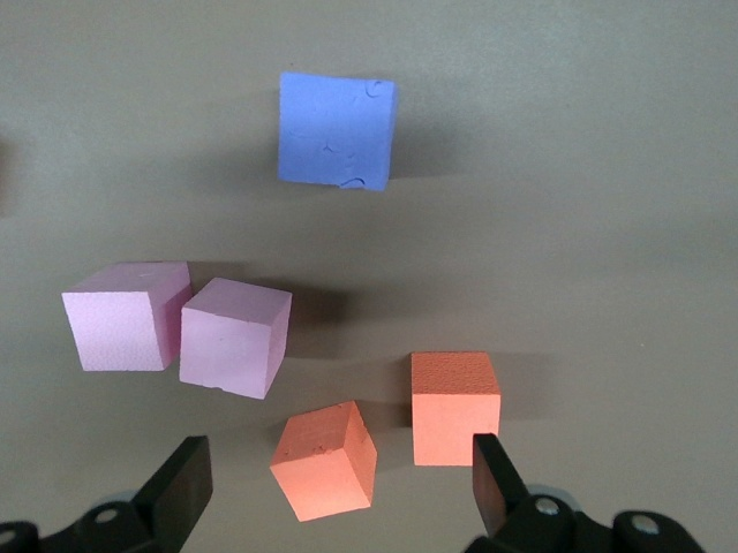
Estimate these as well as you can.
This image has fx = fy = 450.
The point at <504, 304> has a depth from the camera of 33.7 cm.
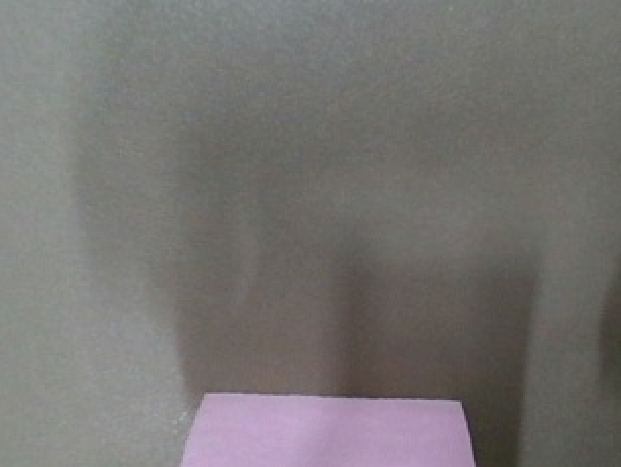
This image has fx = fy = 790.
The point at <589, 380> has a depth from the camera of 17.6 cm.
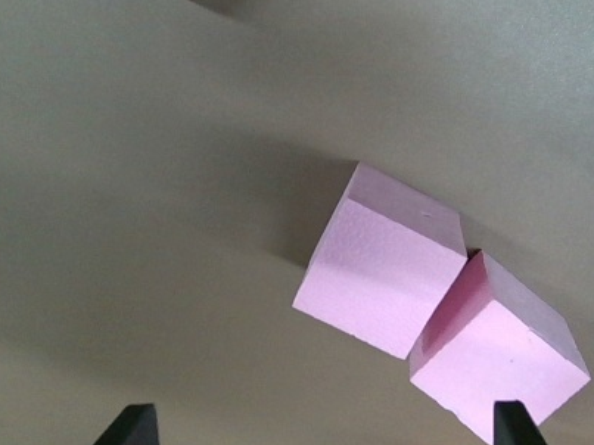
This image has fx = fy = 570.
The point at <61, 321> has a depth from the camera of 38.1 cm.
